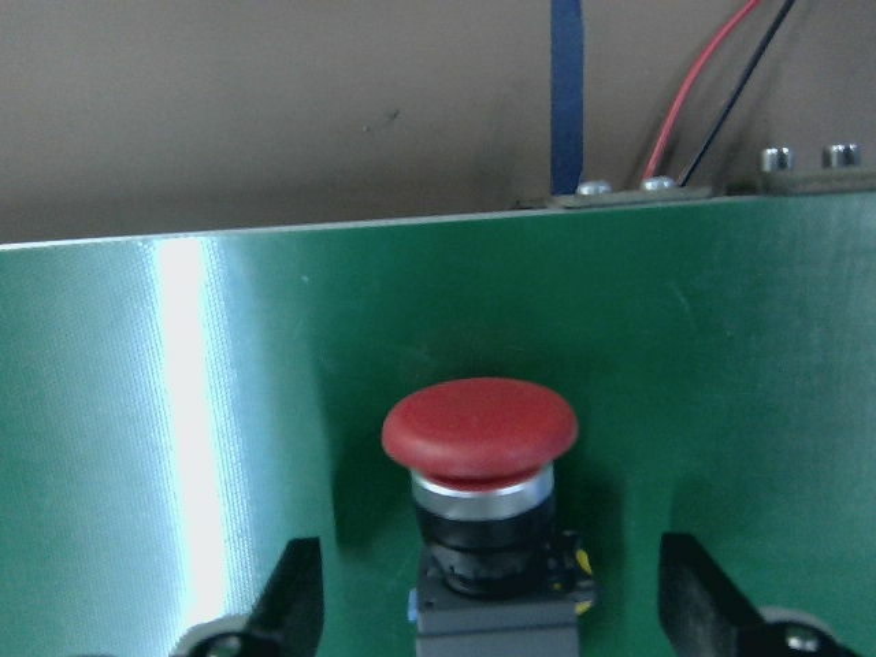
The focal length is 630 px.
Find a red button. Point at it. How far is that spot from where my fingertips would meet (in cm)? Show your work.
Where the fingertips would meet: at (488, 562), depth: about 16.0 cm
Red button: at (472, 434), depth: about 12.5 cm
Forward = object depth - fingertip depth = 12.5 - 16.0 = -3.5 cm
Right of the fingertips: about -0.6 cm
Down from the fingertips: about -3.8 cm
Straight-line distance = sqrt(forward^2 + right^2 + down^2) = sqrt((-3.5)^2 + (-0.6)^2 + (-3.8)^2) = 5.2 cm
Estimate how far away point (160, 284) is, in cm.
14.3
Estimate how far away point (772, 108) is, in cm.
19.7
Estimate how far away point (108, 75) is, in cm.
20.2
